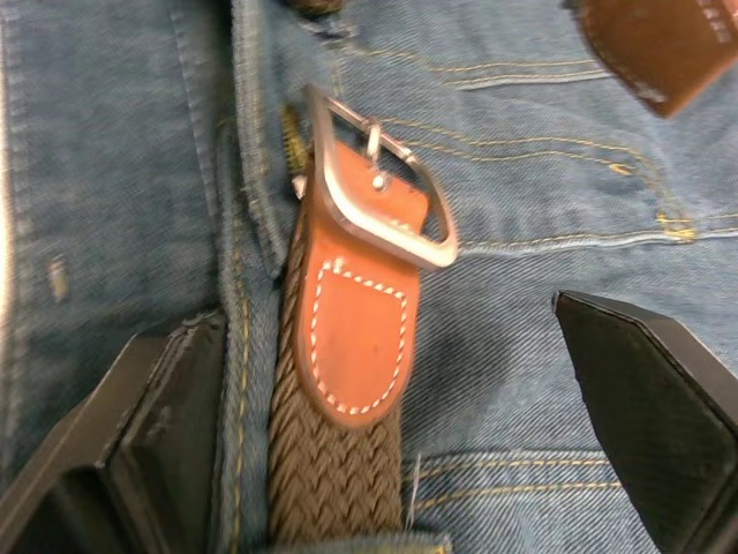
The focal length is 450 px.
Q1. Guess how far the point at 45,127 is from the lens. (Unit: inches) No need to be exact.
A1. Maybe 4 in.

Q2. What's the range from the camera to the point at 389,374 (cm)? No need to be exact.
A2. Approximately 9 cm.

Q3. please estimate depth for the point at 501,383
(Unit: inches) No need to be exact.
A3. The camera is 5 in from the point at 501,383.

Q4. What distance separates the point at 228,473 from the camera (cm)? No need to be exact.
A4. Looks like 8 cm.

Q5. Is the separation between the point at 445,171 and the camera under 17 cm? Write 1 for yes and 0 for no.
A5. 1

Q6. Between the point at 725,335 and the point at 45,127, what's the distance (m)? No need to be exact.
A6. Approximately 0.21 m.

